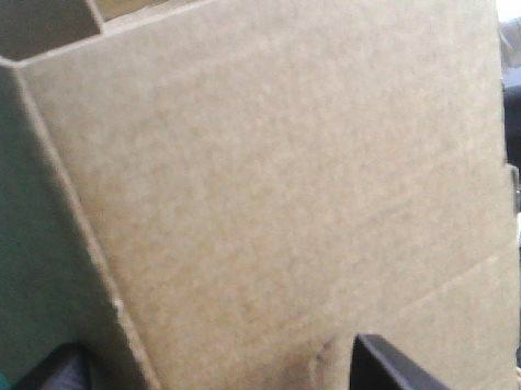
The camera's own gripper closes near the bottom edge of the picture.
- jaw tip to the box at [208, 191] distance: 43 mm
